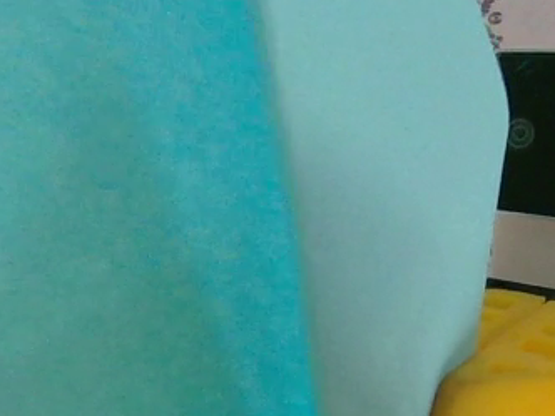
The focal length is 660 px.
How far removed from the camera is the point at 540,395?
95mm

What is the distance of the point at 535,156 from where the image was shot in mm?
170

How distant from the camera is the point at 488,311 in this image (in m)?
0.14

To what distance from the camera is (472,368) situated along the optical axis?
106 mm

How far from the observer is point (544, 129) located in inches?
6.60

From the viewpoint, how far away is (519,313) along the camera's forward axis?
134mm
